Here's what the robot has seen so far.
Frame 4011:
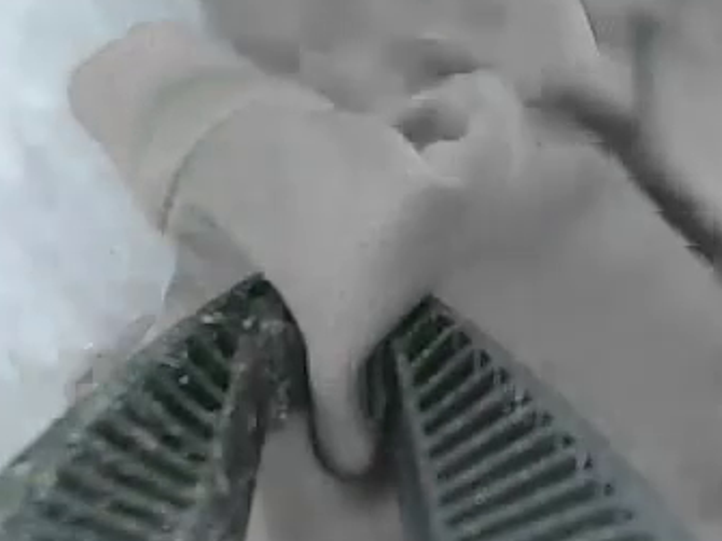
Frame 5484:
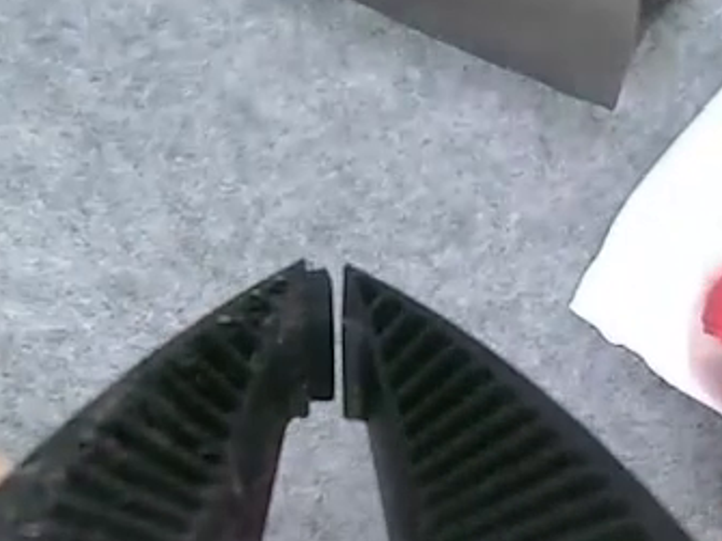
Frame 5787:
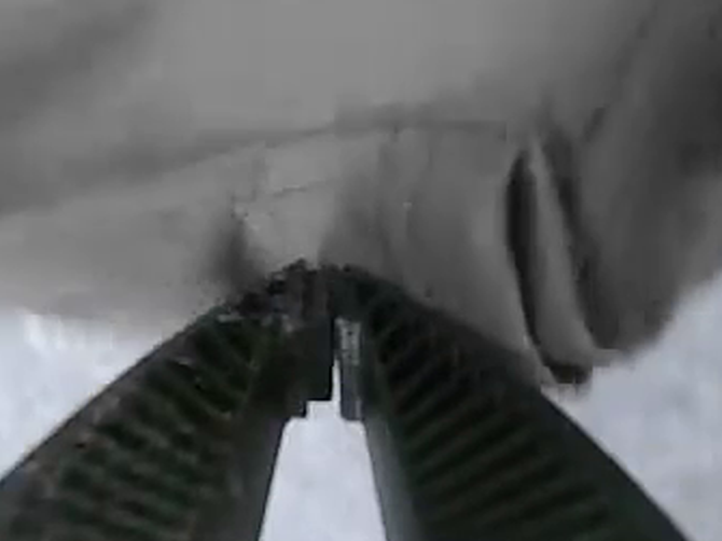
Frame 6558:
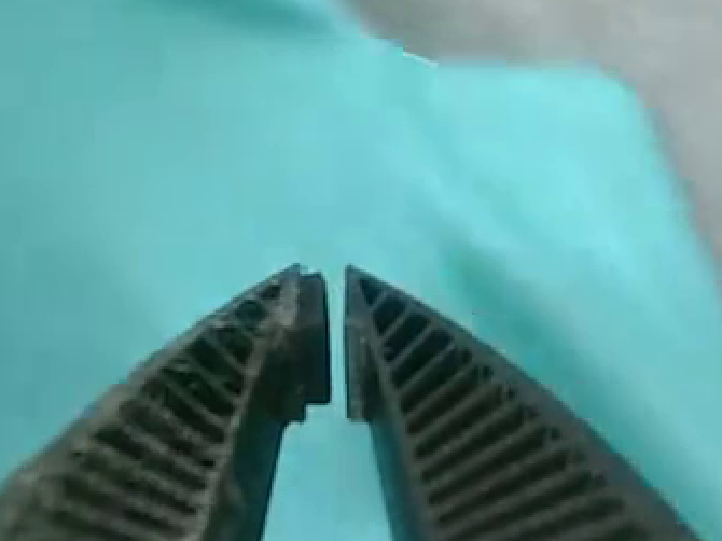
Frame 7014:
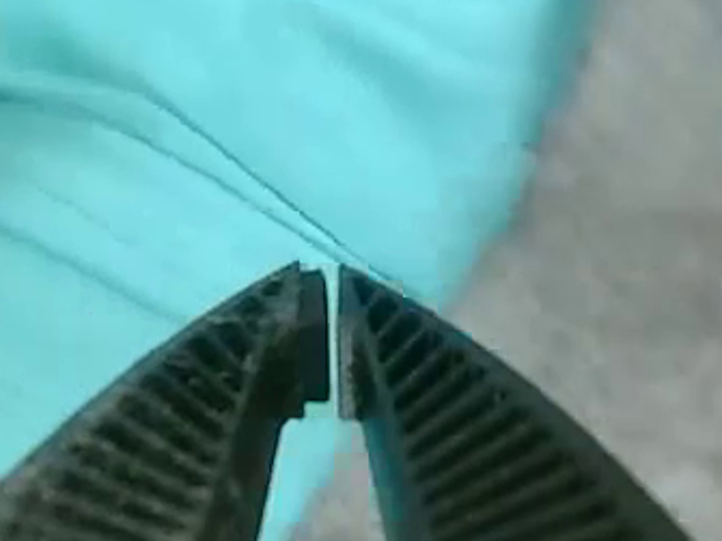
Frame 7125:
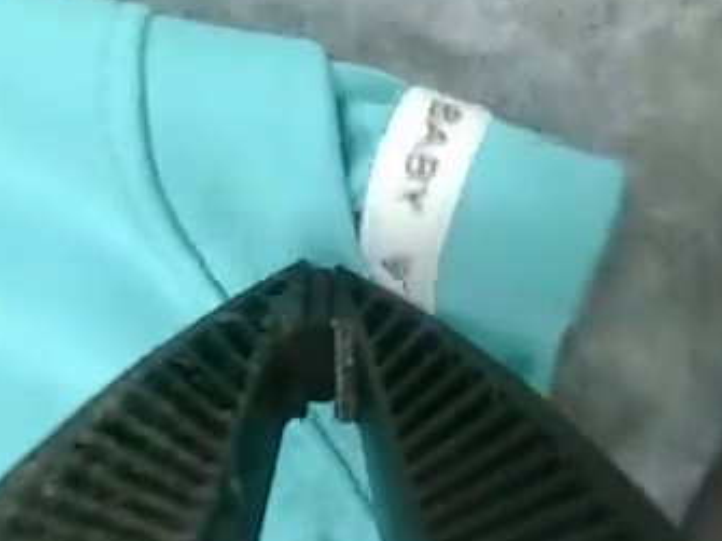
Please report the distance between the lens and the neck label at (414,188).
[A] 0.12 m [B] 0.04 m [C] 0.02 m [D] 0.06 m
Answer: [A] 0.12 m
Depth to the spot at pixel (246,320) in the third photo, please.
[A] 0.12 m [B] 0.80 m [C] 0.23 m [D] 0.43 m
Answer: [A] 0.12 m
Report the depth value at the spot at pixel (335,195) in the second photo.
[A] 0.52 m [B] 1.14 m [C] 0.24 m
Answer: [C] 0.24 m
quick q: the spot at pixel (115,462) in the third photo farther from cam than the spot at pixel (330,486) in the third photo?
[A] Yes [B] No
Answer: [B] No
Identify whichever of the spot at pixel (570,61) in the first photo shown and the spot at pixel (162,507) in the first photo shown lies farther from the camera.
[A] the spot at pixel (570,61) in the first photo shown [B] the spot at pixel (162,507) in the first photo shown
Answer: [A] the spot at pixel (570,61) in the first photo shown
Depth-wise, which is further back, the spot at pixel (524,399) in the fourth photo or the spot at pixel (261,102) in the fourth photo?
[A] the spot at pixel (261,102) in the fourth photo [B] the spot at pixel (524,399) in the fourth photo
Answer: [A] the spot at pixel (261,102) in the fourth photo
